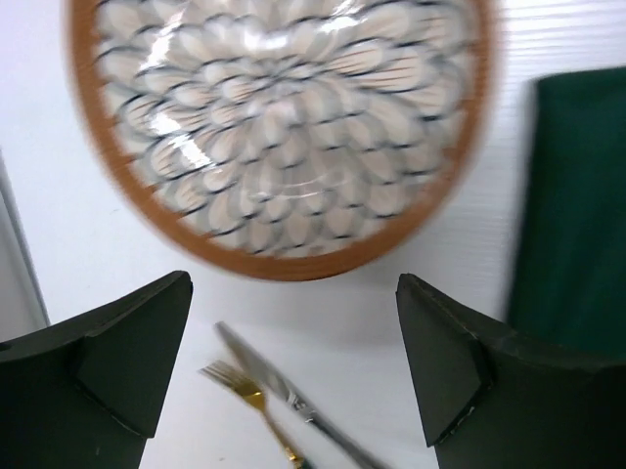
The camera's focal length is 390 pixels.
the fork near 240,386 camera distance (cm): 29.5
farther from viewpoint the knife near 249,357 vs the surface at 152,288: knife near 249,357
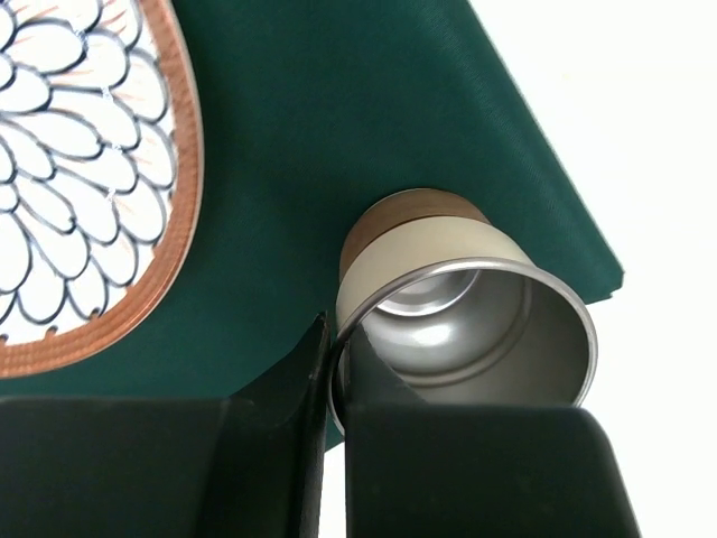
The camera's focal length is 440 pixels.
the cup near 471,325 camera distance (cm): 17.8
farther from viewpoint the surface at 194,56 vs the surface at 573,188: surface at 573,188
